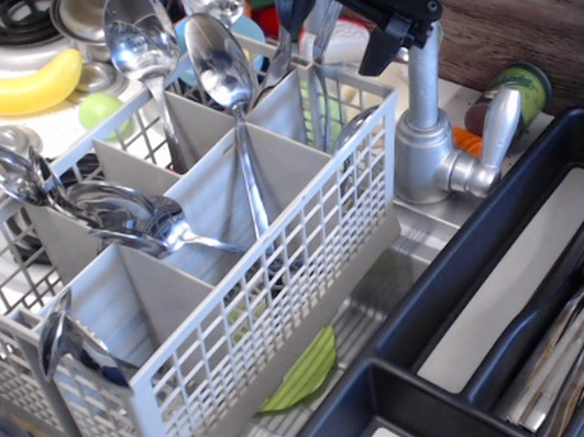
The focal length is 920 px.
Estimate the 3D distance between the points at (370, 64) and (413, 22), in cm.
3.8
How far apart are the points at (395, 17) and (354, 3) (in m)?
0.03
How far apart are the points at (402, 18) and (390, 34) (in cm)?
1.0
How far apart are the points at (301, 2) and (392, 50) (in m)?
0.06
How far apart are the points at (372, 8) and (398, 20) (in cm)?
1.6
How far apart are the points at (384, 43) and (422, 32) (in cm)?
2.1
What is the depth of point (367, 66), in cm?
51.9
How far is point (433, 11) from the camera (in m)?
0.48
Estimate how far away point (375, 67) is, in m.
0.52
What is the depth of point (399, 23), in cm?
48.6
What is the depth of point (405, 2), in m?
0.47
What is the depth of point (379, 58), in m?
0.51
